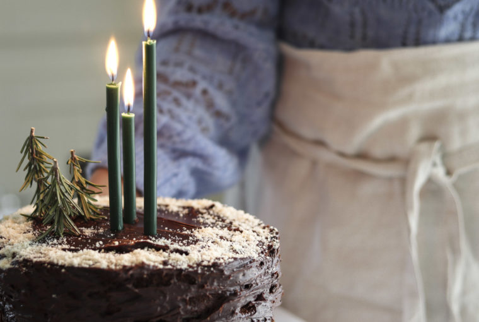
**Question:** How wide is the miniature rosemary tree at 58,204, so I know how far to open the claw (centimeters)? Return JSON.
**Answer:** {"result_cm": 2.6}

**Question:** how long is the miniature rosemary tree at 58,204
I need it in centimeters. Return JSON.
**Answer:** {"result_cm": 4.8}

**Question:** How far away does the miniature rosemary tree at 58,204 sit from the point where this was shot (centimeters)? Return JSON.
**Answer:** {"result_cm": 47.0}

